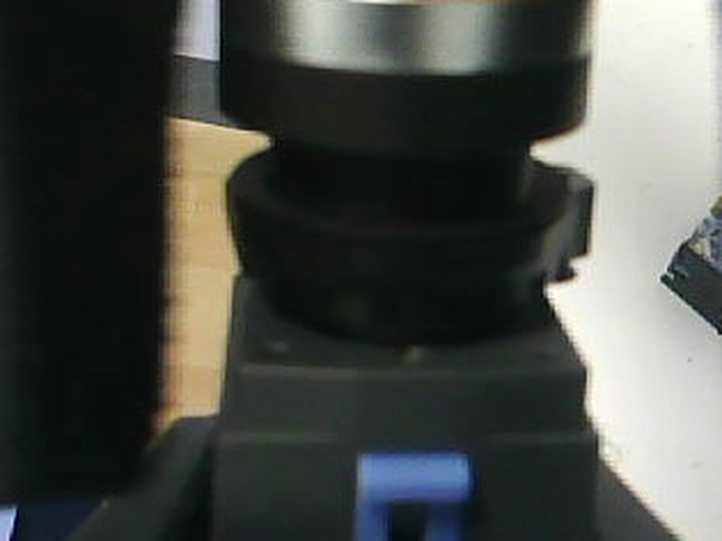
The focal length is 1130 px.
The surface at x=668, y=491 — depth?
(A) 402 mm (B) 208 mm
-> A
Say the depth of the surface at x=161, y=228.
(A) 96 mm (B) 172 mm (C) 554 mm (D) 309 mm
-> A
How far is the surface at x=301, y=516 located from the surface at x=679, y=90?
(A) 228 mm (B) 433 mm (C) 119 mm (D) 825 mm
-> B
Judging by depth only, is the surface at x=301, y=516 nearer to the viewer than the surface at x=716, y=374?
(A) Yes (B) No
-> A
